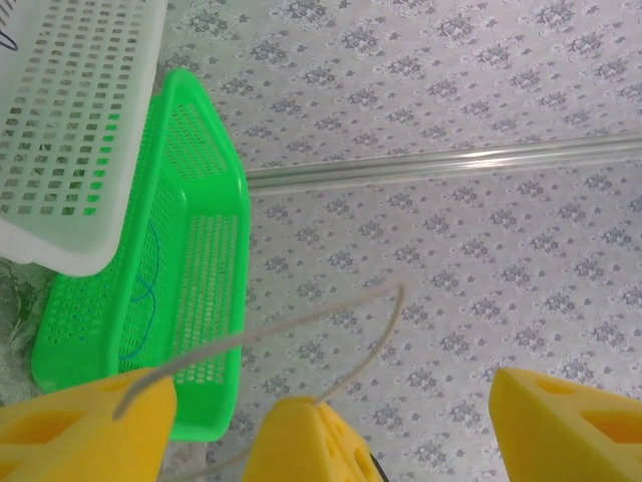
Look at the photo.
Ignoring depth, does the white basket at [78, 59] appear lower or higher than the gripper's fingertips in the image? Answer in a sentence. In the image, the white basket at [78, 59] appears higher than the gripper's fingertips.
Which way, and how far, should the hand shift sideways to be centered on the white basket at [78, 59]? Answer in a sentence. The sideways correction needed to align the end effector with the white basket is 0.208 metres left.
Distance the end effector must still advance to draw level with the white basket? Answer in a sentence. The approach-axis offset between the TCP and the white basket is 0.282 metres.
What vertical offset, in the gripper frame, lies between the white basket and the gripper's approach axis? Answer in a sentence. To line the gripper up with the white basket in its own frame, it must move 0.069 metres up.
